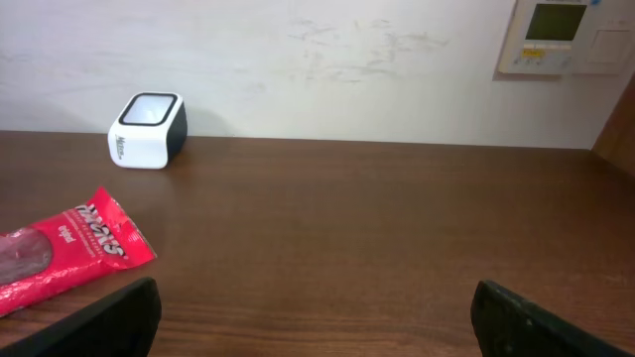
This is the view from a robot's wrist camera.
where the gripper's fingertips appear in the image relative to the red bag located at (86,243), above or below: below
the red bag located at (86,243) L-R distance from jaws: left by 22.4 centimeters
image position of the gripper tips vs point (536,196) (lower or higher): lower
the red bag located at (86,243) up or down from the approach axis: down
